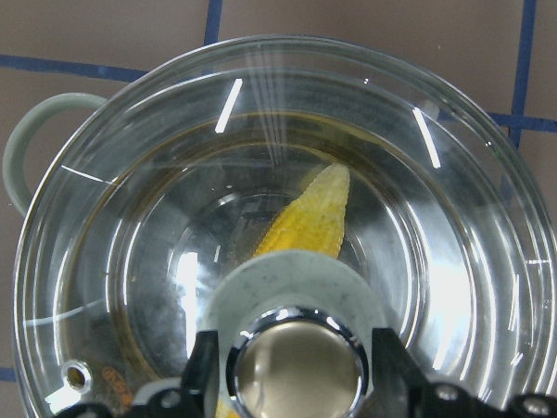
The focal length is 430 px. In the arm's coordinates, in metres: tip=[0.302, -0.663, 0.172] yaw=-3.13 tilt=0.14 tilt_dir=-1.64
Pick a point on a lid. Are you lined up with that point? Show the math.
Lid: at (170, 188)
Spot straight below the gripper: (295, 353)
Gap right in the picture ≈ -0.061 m
Gap up in the picture ≈ 0.067 m
Picture right, in the arm's axes = (cos(yaw), sin(yaw)) = (cos(-3.13), sin(-3.13)) = (-1.000, -0.012)
Picture up, in the arm's axes = (-sin(yaw), cos(yaw)) = (0.012, -1.000)
Move = gap right * picture right + gap up * picture up = -0.061 * (-1.000, -0.012) + 0.067 * (0.012, -1.000) = (0.062, -0.066) m
Target = tip + move = (0.302, -0.663) + (0.062, -0.066) = (0.364, -0.729) m
Distance to move = sqrt(0.062^2 + (-0.066)^2) = 0.091 m
Lined up (within 0.02 m)? 0.091 >= 0.02, so no
